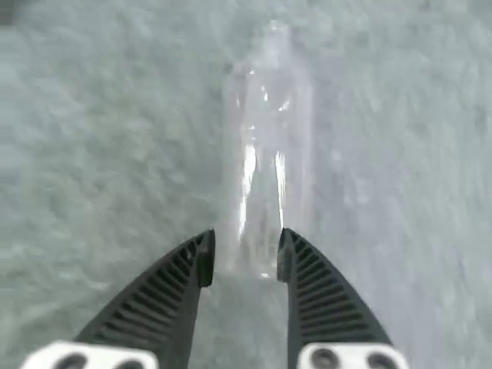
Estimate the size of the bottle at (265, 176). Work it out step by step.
Physical size ≈ 14.1 cm
Opposite edges: (261, 276), (273, 21)
Size in the image = √((273 - 261)² + (276 - 21)²) = 255 px
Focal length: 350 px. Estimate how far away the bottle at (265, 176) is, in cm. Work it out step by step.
Distance = focal length × physical size / size in the image = 350 × 14.1 / 255 = 19.4 cm
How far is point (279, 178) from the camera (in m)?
0.18
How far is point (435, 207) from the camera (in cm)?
20.2
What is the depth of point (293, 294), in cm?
9.9
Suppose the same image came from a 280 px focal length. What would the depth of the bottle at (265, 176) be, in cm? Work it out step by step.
Distance = focal length × physical size / size in the image = 280 × 14.1 / 255 = 15.5 cm
